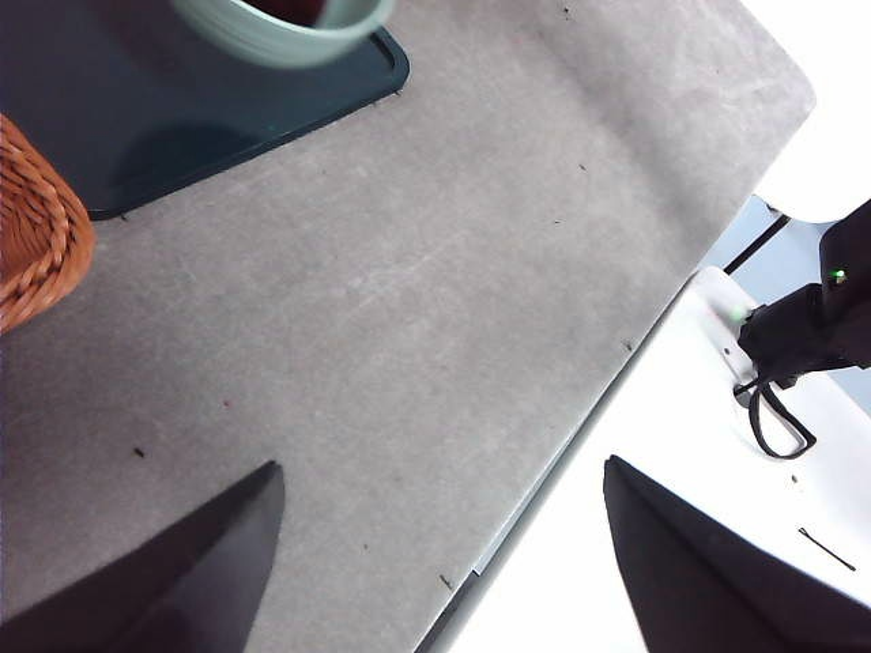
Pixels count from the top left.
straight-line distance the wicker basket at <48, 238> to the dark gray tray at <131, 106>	13.6 cm
